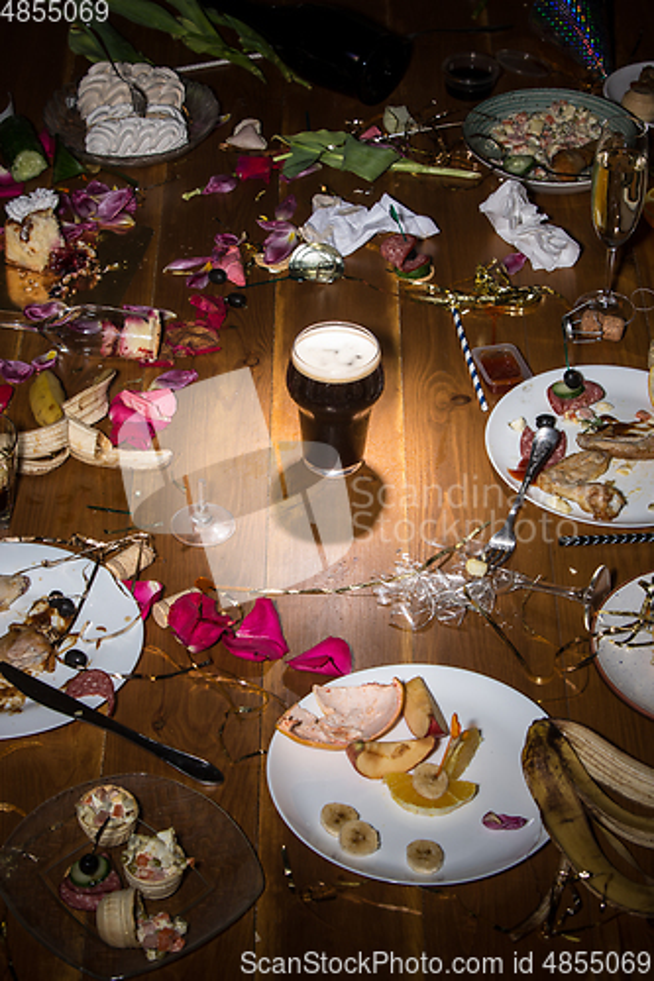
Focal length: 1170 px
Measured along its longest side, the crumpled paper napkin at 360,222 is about 0.5 ft.
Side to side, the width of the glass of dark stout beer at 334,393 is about 0.3 ft.
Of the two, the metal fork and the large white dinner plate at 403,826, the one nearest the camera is the large white dinner plate.
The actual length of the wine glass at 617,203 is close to 0.7 ft.
